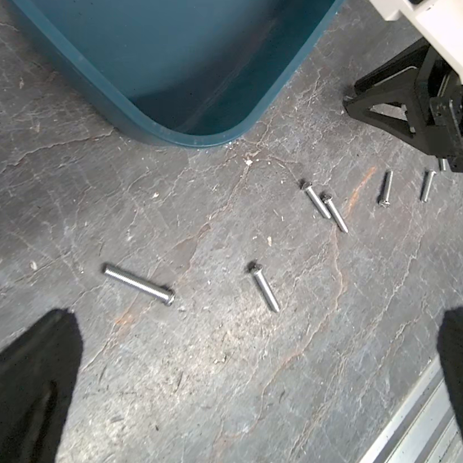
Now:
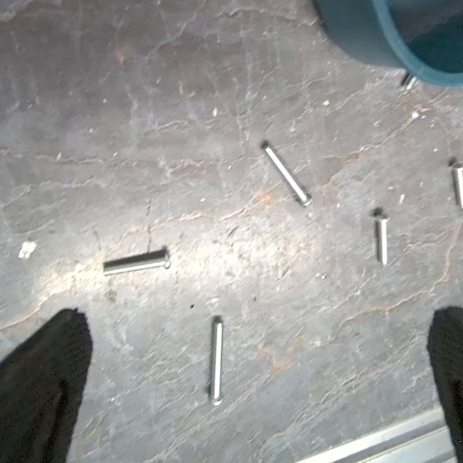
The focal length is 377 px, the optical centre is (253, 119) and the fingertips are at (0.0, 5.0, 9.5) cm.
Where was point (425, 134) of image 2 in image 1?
[265, 173]
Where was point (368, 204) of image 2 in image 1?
[239, 264]
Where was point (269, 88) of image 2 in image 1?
[88, 211]
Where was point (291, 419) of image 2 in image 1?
out of view
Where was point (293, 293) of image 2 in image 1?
[198, 395]
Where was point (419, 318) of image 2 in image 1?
[337, 339]
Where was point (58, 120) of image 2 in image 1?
out of view
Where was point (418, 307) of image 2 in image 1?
[331, 330]
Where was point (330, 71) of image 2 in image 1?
[147, 165]
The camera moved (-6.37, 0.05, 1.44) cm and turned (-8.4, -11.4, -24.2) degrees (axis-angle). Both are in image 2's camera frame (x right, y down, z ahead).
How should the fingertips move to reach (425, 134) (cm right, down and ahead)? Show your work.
Match in image 1: (265, 173)
Lens distortion: small
Without the rotation = (265, 173) rotated by (8.4, 11.4, 24.2) degrees = (327, 135)
Disparity in x = 327 - 425 = -98 px
Pixels from centre = 327 - 253 = 74 px
Depth = (focal length * move right - pixels from centre * move ahead) / disparity = (377 * (-6.37) - 74 * 1.44) / (-98) = (-2401.49 - 106.56) / (-98) = -2508.05 / (-98) = 25.6 cm
Right of the camera = (x - centre x) * depth / focal length = (425 - 253) * 25.6 / 377 = 11.7 cm
Down from the camera = (y - centre y) * depth / focal length = (134 - 119) * 25.6 / 377 = 1.0 cm
From the fingertips = (right, down, depth) - fingertips = (11.7, 1.0, 25.6) - (0.0, 5.0, 9.5) = (11.7, -4.0, 16.1) cm
Between the fingers? no
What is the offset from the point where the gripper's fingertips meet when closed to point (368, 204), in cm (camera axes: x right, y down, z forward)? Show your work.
Match in image 1: (239, 264)
Lens distortion: small
Without the rotation = (239, 264) rotated by (8.4, 11.4, 24.2) degrees = (267, 203)
Disparity in x = 267 - 368 = -101 px
Pixels from centre = 267 - 253 = 14 px
Depth = (focal length * move right - pixels from centre * move ahead) / disparity = (377 * (-6.37) - 14 * 1.44) / (-101) = (-2401.49 - 20.16) / (-101) = -2421.65 / (-101) = 24.0 cm
Right of the camera: about 7.3 cm
Down from the camera: about 5.1 cm
From the fingertips = (right, down, depth) - fingertips = (7.3, 5.1, 24.0) - (0.0, 5.0, 9.5) = (7.3, 0.1, 14.5) cm
Between the fingers? no
